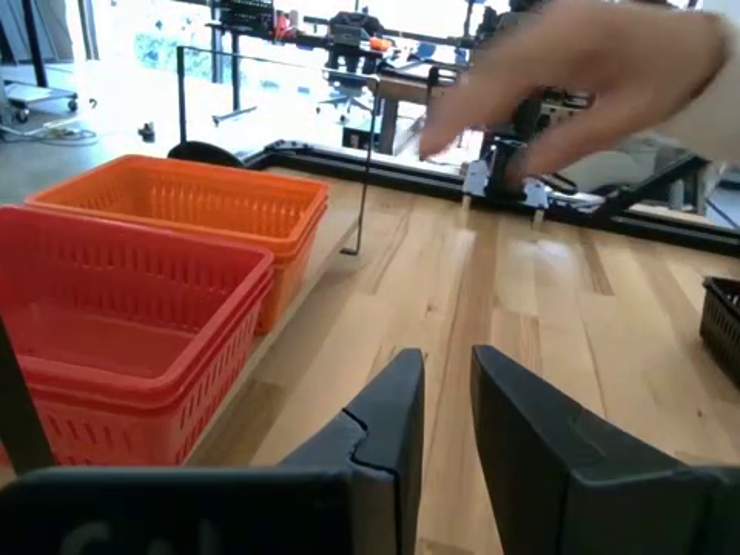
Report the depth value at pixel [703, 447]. ~14.1 inches.
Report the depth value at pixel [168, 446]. ~7.6 inches.
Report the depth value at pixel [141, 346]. ~11.5 inches.
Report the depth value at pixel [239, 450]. ~12.3 inches.
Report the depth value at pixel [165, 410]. ~7.1 inches.
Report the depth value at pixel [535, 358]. ~17.0 inches.
